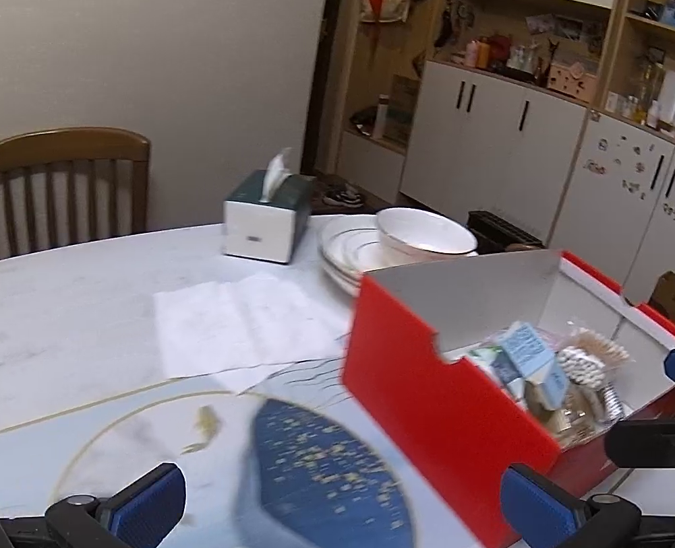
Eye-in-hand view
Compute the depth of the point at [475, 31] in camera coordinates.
Depth: 256.8 cm.
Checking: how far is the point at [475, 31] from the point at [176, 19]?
That's roughly 203.2 cm.
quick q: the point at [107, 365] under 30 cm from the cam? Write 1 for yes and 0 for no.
0
